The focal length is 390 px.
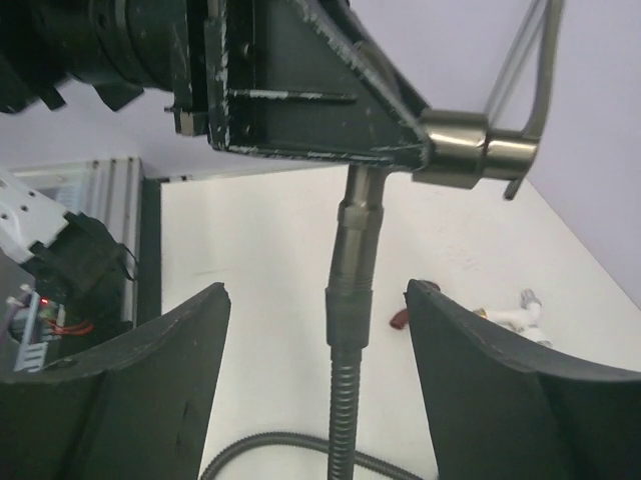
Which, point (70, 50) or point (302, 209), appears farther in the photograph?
point (302, 209)

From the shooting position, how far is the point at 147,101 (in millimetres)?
655

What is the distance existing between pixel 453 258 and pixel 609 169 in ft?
0.92

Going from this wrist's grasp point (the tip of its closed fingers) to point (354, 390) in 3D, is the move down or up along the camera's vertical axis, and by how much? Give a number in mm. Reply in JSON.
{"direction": "down", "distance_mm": 48}

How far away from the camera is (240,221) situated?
2.121ft

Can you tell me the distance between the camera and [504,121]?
2.695 ft

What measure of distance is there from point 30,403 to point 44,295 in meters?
0.48

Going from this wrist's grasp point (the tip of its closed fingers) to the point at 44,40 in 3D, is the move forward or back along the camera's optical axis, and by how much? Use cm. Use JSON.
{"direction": "forward", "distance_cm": 5.1}

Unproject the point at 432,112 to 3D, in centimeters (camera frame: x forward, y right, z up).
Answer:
(14.7, 4.2, 5.0)

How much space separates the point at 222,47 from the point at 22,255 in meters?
0.37

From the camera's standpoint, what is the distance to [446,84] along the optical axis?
771 mm

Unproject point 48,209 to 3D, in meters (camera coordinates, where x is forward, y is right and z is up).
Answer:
(0.402, -0.284, 0.037)

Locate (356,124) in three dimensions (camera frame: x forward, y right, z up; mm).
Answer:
(147, 13, 45)

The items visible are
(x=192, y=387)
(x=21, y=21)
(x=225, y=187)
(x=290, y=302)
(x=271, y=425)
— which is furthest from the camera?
(x=225, y=187)

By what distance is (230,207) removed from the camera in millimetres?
665

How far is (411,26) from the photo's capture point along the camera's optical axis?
0.66 metres

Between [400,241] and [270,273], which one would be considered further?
[400,241]

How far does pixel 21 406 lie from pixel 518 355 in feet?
0.28

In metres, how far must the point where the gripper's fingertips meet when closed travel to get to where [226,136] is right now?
0.07

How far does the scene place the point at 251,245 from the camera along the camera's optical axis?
61.5 centimetres

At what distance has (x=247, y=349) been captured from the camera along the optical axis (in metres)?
0.51

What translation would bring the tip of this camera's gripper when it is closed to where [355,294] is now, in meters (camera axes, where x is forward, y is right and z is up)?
(0.014, 0.015, -0.003)

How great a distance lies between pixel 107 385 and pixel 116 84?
20.3 centimetres

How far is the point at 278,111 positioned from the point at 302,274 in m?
0.44

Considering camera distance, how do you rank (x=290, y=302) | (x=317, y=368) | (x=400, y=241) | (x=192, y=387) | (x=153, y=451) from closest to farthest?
(x=153, y=451) < (x=192, y=387) < (x=317, y=368) < (x=290, y=302) < (x=400, y=241)

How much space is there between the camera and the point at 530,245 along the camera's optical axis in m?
0.66

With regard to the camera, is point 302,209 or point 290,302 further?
point 302,209
